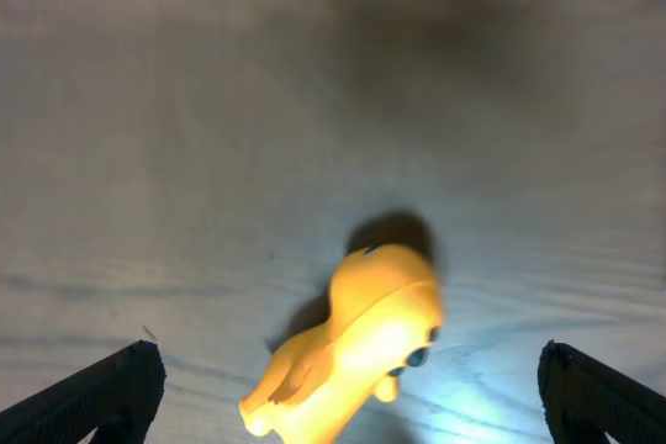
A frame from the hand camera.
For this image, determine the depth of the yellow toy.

~20.5 centimeters

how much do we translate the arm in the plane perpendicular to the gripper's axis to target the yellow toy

Left: 0.3 centimeters, then down: 8.4 centimeters

